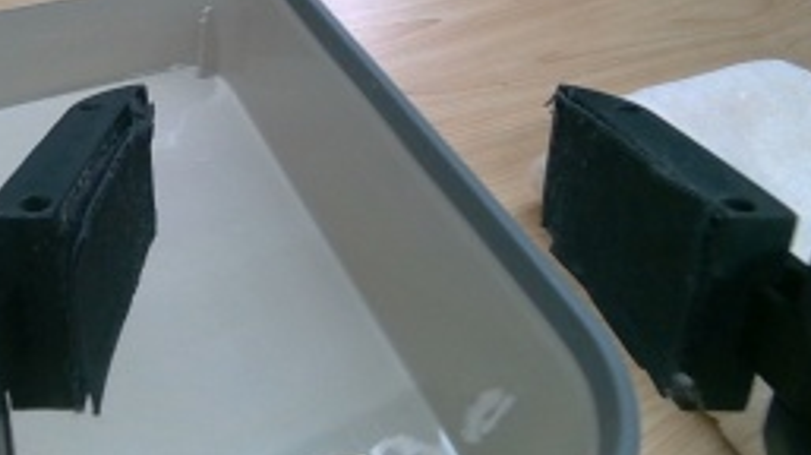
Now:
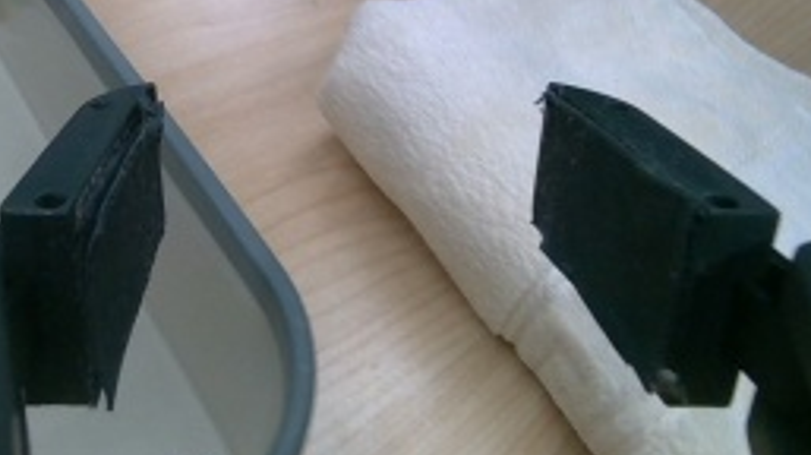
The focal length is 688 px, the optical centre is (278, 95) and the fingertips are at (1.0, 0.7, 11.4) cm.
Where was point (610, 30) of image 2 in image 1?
[803, 143]
